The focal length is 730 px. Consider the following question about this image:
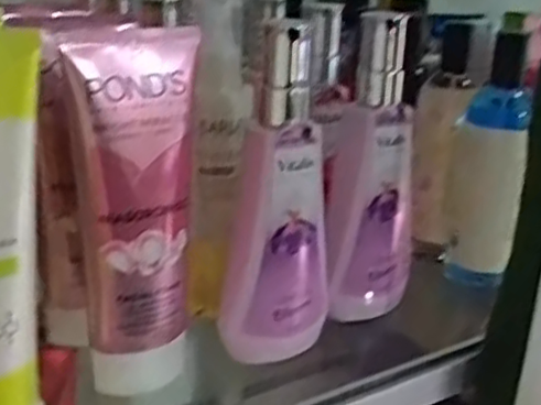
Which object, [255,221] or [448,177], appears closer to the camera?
[255,221]

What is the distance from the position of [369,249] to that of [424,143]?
3.76 inches

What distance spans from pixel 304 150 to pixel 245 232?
1.85 inches

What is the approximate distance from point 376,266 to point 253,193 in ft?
0.310

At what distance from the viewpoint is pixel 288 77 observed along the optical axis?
317mm

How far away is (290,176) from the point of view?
0.322 meters

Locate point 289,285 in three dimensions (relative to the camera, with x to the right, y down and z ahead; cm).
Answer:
(0.9, 3.9, 33.9)

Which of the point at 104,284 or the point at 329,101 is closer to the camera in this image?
the point at 104,284

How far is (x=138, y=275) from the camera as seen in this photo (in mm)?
307

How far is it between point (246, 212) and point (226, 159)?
0.140 feet

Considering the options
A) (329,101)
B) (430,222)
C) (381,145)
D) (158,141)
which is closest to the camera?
(158,141)

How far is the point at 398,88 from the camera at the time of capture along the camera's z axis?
362 mm

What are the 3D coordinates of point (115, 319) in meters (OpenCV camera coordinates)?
(-0.067, 0.050, 0.314)

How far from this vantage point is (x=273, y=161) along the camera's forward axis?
1.034 feet

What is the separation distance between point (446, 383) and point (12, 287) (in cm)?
22.3

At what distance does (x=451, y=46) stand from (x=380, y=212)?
0.130 m

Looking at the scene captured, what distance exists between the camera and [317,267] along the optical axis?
35.1 centimetres

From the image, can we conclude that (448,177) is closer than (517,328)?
No

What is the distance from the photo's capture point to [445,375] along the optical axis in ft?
1.208

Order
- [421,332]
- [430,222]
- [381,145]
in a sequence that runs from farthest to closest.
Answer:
[421,332] > [430,222] > [381,145]

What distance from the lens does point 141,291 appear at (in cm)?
31.1

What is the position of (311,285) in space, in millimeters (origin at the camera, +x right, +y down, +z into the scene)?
(20, 40, 349)

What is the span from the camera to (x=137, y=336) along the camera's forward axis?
12.65 inches
